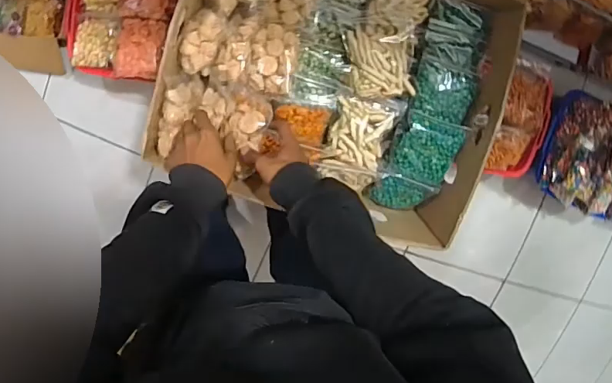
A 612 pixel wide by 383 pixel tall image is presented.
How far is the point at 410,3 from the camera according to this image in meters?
0.709

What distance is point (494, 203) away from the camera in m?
1.540

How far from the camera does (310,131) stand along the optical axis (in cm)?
78.0

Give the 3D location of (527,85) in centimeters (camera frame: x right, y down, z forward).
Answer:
(57.1, -23.5, 109.6)

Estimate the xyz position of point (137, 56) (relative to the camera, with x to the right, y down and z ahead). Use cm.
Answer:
(-38.8, -30.7, 101.3)

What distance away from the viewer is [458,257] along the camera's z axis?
1.648 metres

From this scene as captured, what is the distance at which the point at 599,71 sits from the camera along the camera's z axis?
1278 mm

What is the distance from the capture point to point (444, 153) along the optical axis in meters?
0.784

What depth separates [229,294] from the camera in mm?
484

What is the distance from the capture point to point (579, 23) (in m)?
1.204

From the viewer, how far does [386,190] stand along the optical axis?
83.9 cm

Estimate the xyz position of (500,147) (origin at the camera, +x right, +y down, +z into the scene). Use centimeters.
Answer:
(50.3, -9.1, 114.9)
